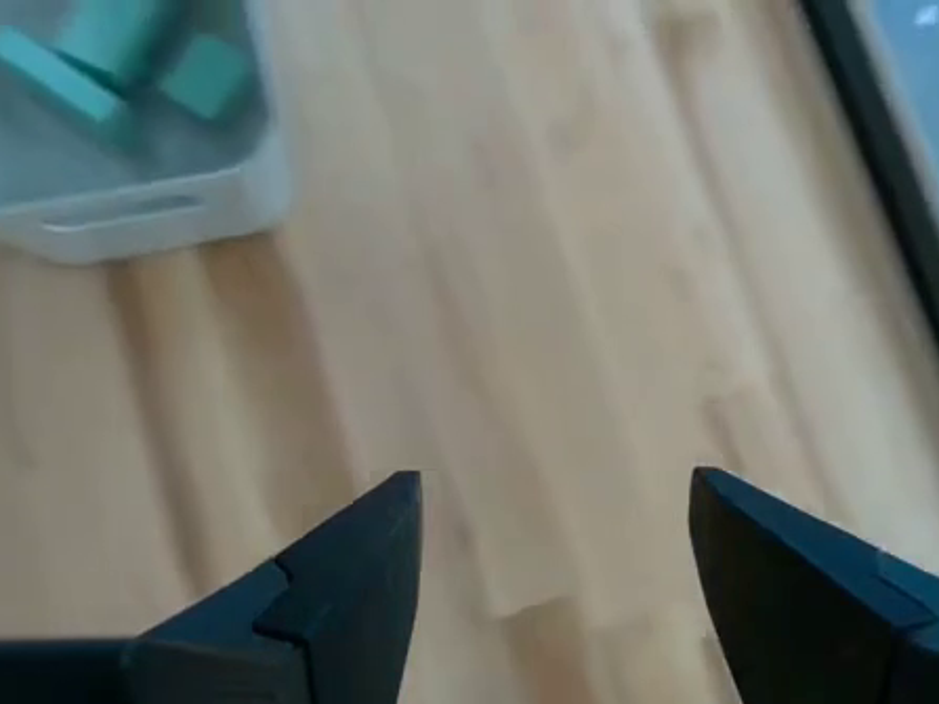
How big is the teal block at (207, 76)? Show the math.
True size ≈ 3.5 cm
Endpoints: (180, 58), (245, 100)
Size in the image = √((245 − 180)² + (100 − 58)²) = 77 px
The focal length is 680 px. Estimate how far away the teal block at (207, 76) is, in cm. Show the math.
Depth = focal length × true size ÷ size in the image = 680 × 3.5 ÷ 77 = 30.9 cm
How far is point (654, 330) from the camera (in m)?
0.361
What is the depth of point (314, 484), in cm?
32.5
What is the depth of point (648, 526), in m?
0.345
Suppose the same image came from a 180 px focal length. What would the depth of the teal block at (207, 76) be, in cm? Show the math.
Depth = focal length × true size ÷ size in the image = 180 × 3.5 ÷ 77 = 8.2 cm
